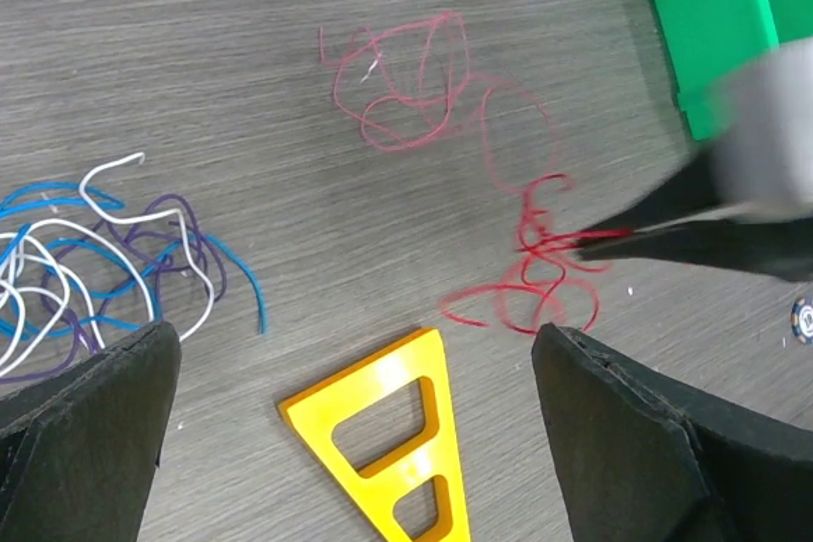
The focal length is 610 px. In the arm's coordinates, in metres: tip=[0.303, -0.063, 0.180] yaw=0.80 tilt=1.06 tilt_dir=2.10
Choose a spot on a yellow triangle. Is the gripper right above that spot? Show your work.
Yellow triangle: at (423, 461)
Going straight down, the gripper lands at: (221, 335)
Gap right in the picture ≈ 0.108 m
Gap up in the picture ≈ -0.068 m
Picture right, in the arm's axes = (cos(yaw), sin(yaw)) = (cos(0.80), sin(0.80)) = (0.697, 0.717)
Picture up, in the arm's axes = (-sin(yaw), cos(yaw)) = (-0.717, 0.697)
Move = gap right · picture right + gap up · picture up = 0.108 · (0.697, 0.717) + (-0.068) · (-0.717, 0.697) = (0.124, 0.030) m
Target = tip + move = (0.303, -0.063) + (0.124, 0.030) = (0.427, -0.033) m
Distance to move = √(0.124² + 0.030²) = 0.128 m
Lined up (within 0.02 m)? 0.128 ≥ 0.02, so no
